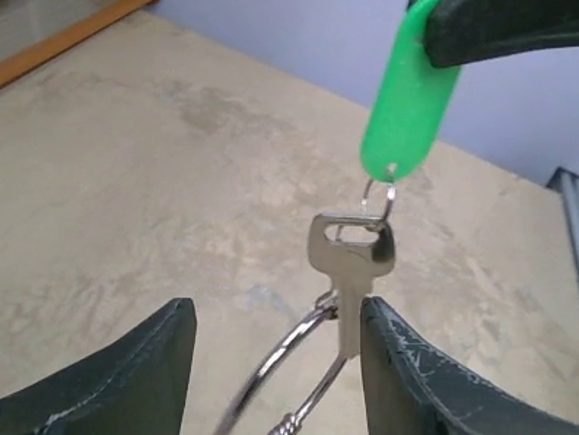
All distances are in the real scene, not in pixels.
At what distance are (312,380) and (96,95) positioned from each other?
1.093 ft

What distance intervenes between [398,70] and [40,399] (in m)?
0.099

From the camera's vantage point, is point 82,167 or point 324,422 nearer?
point 324,422

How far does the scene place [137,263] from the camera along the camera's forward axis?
15.74 inches

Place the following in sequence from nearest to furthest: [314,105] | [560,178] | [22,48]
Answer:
[22,48] < [314,105] < [560,178]

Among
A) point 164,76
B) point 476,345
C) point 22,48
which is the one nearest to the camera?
point 476,345

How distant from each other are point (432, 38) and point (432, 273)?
389 millimetres

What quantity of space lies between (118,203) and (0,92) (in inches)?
6.35

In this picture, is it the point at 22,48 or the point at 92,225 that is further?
the point at 22,48

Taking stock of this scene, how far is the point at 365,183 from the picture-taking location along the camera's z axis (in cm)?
56.2

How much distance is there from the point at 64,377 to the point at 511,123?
694 mm

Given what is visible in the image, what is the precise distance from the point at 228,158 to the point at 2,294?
23.3 centimetres

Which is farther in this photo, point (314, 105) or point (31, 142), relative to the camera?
point (314, 105)

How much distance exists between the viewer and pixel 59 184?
43.2 centimetres

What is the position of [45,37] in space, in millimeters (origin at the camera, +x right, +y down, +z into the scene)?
(-245, -181, 574)

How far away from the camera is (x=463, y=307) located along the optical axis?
47.3 cm

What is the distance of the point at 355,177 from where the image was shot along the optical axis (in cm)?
56.6

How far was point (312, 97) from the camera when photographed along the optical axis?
2.160 feet

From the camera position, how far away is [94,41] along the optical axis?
1.961ft

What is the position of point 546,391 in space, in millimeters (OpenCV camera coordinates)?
(199, 135, 431)

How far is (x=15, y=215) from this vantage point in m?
0.397

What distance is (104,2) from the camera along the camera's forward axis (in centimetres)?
67.3

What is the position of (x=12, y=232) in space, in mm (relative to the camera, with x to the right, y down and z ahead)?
(-186, 10, 386)
